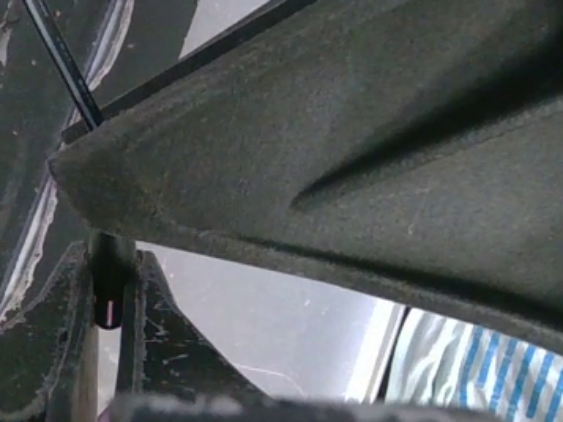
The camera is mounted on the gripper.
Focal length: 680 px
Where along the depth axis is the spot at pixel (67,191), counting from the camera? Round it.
10 cm
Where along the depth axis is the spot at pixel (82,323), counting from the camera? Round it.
10 cm
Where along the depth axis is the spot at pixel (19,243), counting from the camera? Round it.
30 cm
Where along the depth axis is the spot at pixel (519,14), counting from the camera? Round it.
10 cm
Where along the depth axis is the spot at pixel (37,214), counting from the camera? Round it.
30 cm
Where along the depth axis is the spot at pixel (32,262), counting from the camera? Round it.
30 cm
